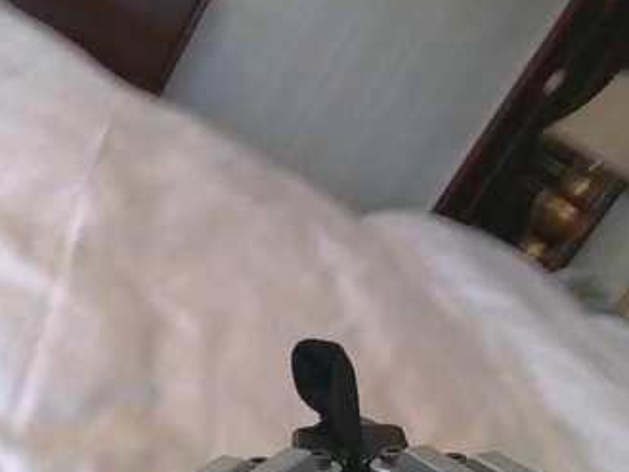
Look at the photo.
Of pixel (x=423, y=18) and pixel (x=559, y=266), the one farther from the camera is pixel (x=423, y=18).
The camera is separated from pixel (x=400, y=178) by 3.94 m.
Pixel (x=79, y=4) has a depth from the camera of 2.86 m.
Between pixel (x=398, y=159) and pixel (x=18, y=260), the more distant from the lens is pixel (x=398, y=159).
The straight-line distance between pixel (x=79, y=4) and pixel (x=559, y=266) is 2.04 m.
